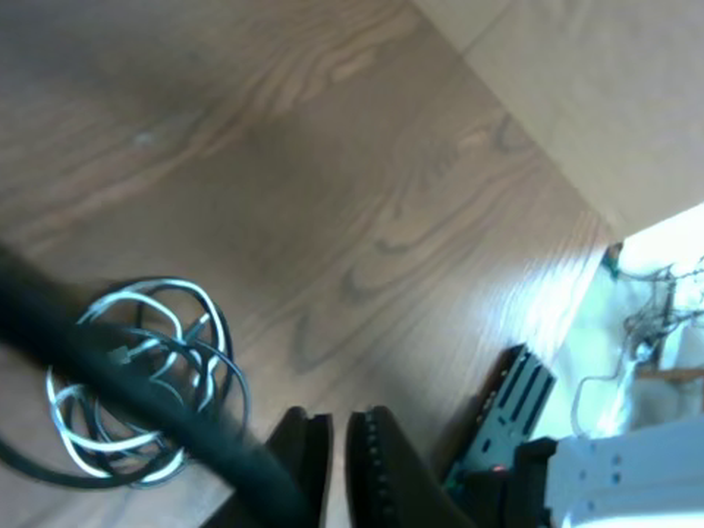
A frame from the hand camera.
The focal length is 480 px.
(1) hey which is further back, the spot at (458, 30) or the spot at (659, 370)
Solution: The spot at (659, 370) is the more distant one.
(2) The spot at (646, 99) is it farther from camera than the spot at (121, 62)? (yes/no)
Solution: Yes
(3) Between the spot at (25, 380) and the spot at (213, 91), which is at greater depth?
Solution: The spot at (213, 91) is the more distant one.
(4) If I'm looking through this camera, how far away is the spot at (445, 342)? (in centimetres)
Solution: Roughly 53.4 centimetres.
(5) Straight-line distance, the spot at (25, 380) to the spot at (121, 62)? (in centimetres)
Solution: Straight line: 31.1 centimetres.
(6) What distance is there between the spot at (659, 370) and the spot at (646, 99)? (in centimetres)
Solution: Close to 200.2 centimetres.
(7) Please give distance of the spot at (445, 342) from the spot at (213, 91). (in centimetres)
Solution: My estimate is 37.1 centimetres.
